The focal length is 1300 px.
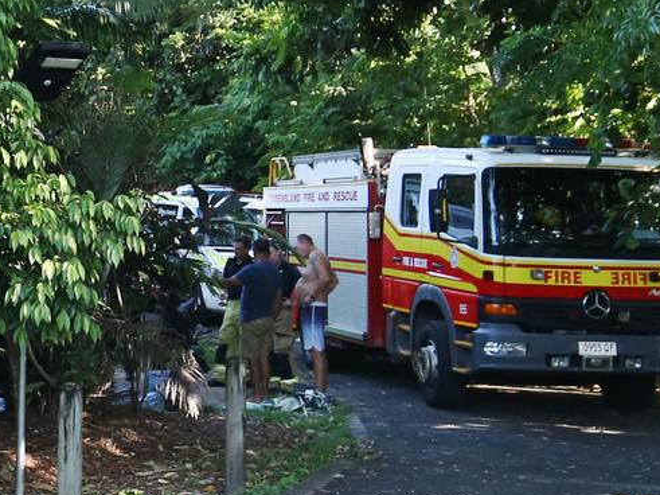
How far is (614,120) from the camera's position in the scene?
1108 centimetres

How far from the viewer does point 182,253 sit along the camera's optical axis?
430 inches

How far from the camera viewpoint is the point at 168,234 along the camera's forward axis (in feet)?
35.1

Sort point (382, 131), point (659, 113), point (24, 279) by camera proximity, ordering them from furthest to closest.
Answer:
point (382, 131), point (659, 113), point (24, 279)

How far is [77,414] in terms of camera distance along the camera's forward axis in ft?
26.2

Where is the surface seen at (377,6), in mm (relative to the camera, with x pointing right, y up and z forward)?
(443, 2271, 12281)

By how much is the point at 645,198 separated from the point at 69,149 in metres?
5.53

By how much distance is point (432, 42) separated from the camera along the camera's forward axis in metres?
18.7

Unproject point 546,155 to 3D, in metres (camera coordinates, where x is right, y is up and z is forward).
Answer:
(2.14, 0.91, 12.83)

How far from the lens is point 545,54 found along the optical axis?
12220 millimetres

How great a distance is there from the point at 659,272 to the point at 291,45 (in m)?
4.32

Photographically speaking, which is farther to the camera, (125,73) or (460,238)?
(460,238)

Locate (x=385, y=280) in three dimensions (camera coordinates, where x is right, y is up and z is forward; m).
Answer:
(0.63, -0.38, 14.85)

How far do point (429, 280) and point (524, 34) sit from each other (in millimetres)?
2790

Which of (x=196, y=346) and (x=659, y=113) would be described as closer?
(x=659, y=113)

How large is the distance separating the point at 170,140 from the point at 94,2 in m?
1.30

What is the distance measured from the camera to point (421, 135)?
19.6 metres

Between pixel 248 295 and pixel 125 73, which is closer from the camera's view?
pixel 125 73

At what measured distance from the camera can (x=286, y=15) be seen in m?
13.9

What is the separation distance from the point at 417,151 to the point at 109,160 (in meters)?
5.64

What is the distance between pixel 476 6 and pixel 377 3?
5.73 feet

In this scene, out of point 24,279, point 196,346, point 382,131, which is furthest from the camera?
point 382,131

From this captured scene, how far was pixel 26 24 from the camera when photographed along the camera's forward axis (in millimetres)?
9140
